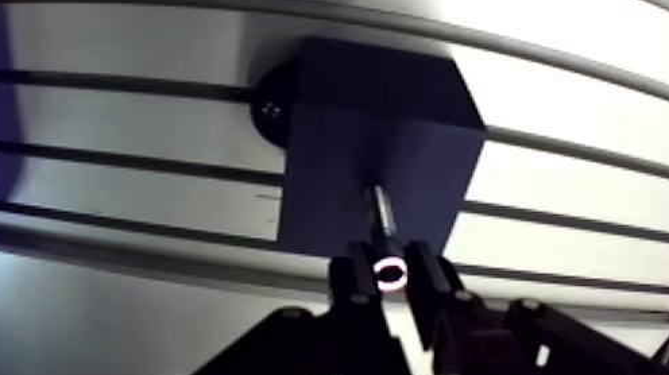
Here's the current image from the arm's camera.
more remote of point (323, 100) and point (224, 201): point (224, 201)
more remote of point (472, 306) and point (39, 15): point (39, 15)
more remote of point (420, 33) and point (157, 186): point (157, 186)
point (212, 29) depth (m): 0.24
